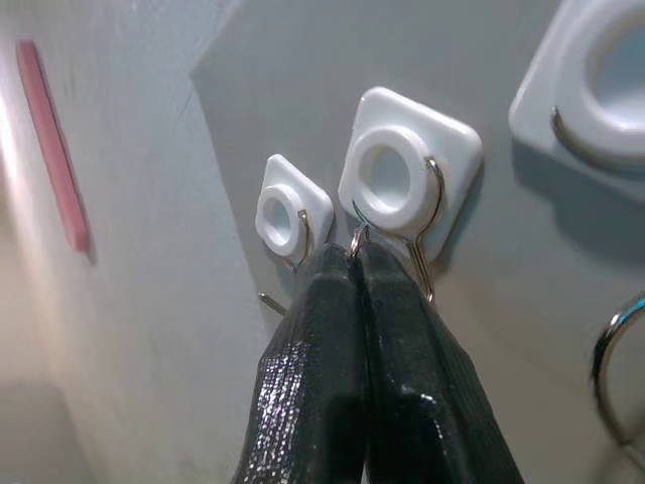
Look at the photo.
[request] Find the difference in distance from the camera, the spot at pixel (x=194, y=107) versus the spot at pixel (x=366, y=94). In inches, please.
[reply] ~3.8 inches
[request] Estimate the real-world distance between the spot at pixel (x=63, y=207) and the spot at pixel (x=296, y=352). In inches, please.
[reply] ~21.1 inches
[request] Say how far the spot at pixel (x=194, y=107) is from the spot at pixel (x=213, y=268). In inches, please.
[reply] ~3.5 inches
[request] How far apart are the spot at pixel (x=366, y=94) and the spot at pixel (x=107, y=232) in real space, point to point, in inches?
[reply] ~14.7 inches
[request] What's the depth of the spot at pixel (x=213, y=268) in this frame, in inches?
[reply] ~9.2 inches
